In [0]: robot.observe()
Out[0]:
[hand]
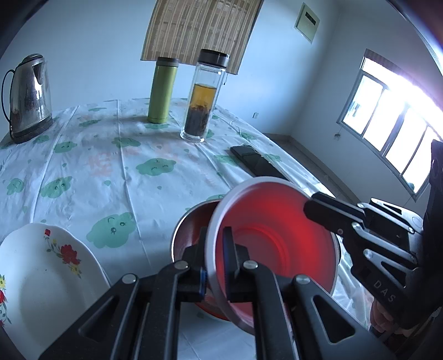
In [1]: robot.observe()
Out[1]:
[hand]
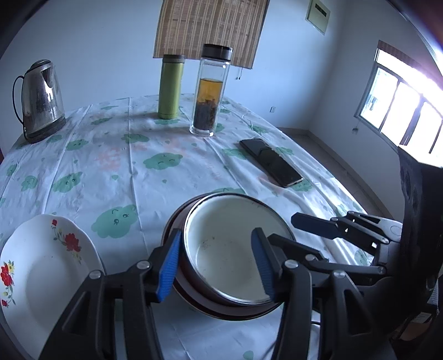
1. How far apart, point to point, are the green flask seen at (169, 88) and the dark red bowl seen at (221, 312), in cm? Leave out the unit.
46.4
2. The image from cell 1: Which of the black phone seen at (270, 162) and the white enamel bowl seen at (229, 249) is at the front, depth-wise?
white enamel bowl
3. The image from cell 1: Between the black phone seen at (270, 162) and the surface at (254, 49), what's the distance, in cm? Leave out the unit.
198.8
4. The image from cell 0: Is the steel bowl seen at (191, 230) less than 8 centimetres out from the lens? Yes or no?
no
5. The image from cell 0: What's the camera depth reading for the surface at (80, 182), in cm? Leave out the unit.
20.8
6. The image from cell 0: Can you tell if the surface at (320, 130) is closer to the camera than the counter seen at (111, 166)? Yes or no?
no
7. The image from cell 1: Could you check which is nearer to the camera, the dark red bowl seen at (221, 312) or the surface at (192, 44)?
dark red bowl seen at (221, 312)
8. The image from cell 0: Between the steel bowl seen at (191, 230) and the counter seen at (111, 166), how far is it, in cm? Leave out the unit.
20.1
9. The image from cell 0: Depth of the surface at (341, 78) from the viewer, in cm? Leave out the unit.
192.9
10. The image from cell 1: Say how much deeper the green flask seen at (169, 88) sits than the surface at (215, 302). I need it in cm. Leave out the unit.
27.6
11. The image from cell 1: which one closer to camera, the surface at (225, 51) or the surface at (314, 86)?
surface at (225, 51)
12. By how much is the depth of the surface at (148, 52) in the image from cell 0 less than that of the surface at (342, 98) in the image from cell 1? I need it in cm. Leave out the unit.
94.6
